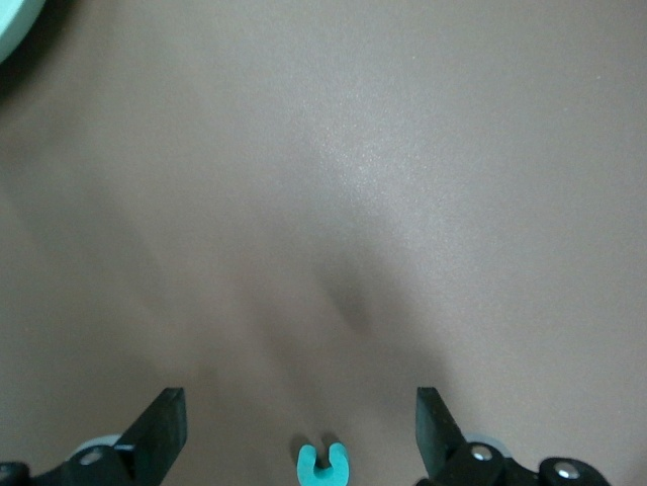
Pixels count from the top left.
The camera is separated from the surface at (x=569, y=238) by 7.0 inches.
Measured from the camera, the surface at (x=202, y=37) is 7.3 inches away.
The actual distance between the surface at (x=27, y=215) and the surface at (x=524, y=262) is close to 9.5 inches.
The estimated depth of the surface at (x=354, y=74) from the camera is 7.1 inches.
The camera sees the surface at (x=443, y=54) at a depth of 7.0 inches.
